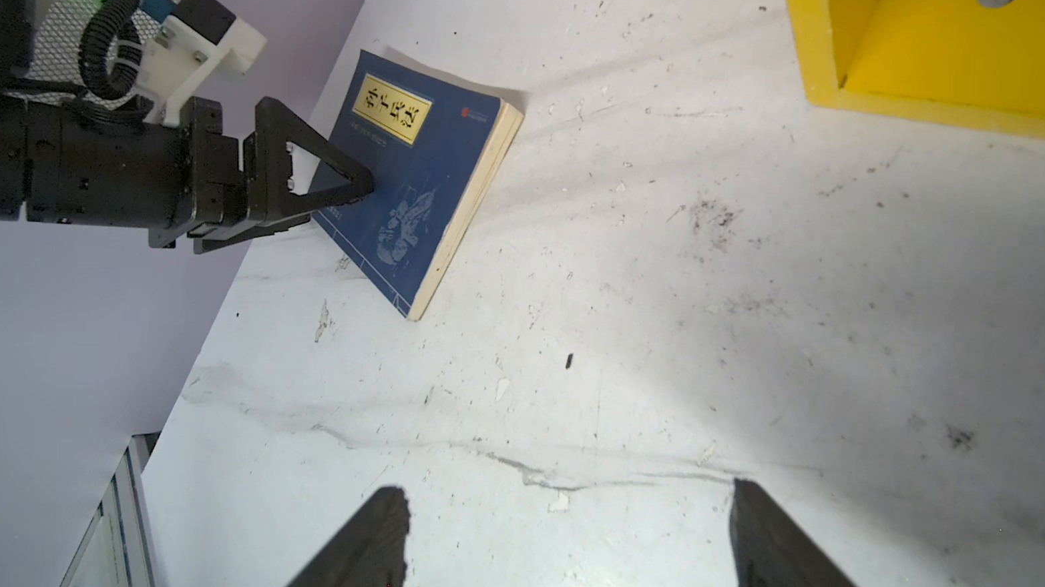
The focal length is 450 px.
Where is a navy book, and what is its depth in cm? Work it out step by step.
Location: (429, 133)
Opposite edges: (354, 261), (443, 82)
Size in pixels = sqrt((443 - 354)**2 + (261 - 82)**2) = 200 px
Real size ~ 12.7 cm
Distance = focal length * real size / size in pixels = 450 * 12.7 / 200 = 28.6 cm
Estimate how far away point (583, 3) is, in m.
0.261
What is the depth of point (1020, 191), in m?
0.133
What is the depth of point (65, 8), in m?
0.241
